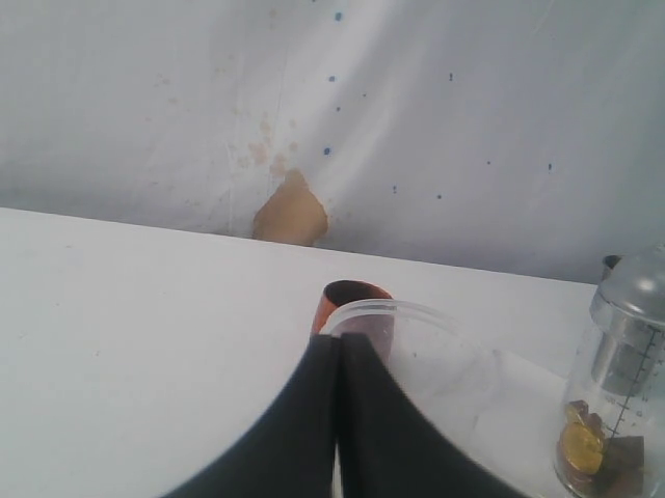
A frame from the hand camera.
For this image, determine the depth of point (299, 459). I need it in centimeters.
Its depth is about 6.8 cm.

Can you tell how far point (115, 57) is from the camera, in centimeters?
Around 66.2 cm.

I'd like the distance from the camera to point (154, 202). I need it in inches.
That's 29.0 in.

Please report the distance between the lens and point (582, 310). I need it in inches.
I'd estimate 26.3 in.

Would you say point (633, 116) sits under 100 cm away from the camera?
yes

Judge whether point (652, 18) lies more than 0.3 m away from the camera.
yes

